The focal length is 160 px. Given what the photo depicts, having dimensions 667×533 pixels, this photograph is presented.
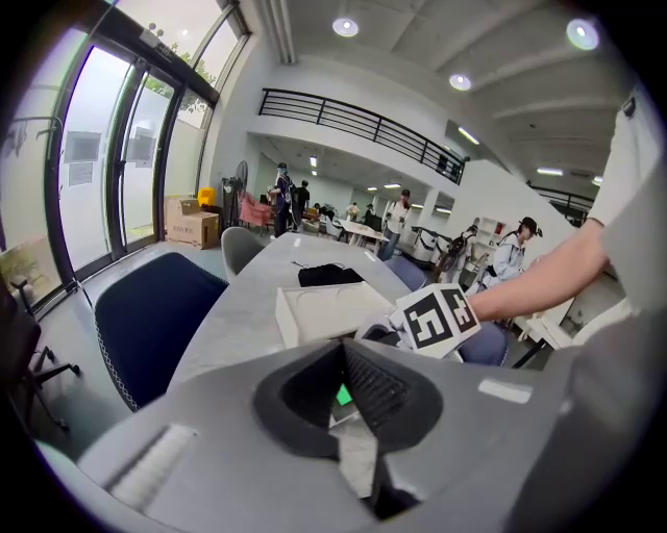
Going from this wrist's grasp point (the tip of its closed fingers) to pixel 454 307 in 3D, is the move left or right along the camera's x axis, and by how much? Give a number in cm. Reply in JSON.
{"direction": "right", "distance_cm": 12.1}

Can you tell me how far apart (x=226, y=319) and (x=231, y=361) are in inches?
4.32

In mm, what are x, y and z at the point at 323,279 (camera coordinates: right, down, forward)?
(-40, 47, 521)

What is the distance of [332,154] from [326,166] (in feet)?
2.617

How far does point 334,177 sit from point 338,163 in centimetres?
76.1

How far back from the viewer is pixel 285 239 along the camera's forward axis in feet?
2.887

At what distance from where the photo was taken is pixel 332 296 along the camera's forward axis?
35.9 centimetres

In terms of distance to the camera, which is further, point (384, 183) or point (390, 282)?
point (384, 183)

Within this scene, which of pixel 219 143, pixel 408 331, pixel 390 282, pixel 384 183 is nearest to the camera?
pixel 408 331

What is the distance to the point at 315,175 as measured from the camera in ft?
15.430

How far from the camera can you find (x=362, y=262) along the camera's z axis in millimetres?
843

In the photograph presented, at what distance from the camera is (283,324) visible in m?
0.286

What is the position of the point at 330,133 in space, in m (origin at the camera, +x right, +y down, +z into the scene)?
(-0.107, -2.936, 2.878)

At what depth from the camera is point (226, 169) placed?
2501 millimetres

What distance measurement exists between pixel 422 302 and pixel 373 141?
13.761ft

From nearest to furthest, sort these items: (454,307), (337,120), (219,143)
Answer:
(454,307) < (219,143) < (337,120)

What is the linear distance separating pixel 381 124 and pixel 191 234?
14.552 ft

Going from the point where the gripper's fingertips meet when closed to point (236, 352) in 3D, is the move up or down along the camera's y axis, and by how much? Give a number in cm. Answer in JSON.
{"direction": "down", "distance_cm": 10.5}

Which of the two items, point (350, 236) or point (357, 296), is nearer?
point (357, 296)

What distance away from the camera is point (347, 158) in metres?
3.620

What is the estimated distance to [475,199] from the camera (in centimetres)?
286.9

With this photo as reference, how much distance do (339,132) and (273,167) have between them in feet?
8.877

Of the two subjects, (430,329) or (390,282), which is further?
(390,282)

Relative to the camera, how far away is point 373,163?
11.543 ft

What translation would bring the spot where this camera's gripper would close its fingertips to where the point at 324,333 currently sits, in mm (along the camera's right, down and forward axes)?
(-26, 61, 140)

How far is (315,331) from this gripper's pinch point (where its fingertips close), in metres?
0.155

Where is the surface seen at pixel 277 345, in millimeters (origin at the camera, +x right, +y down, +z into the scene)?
(-115, 158, 281)
